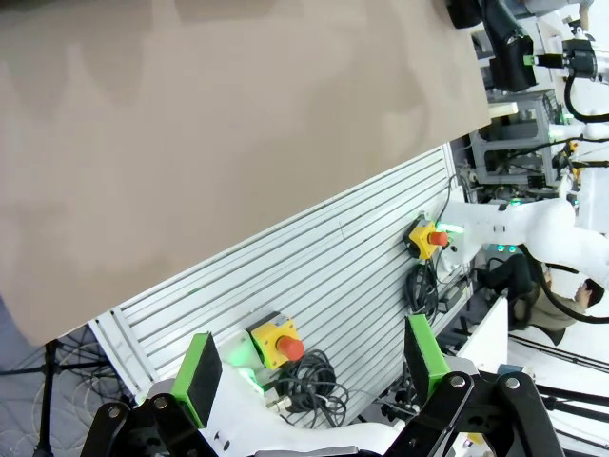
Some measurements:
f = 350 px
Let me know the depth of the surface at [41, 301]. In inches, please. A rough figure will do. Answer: Approximately 12 inches
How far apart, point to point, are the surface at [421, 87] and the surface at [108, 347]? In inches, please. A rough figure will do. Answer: Approximately 31 inches
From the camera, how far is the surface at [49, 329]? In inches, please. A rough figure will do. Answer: Approximately 12 inches
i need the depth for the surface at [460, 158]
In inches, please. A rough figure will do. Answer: Approximately 101 inches
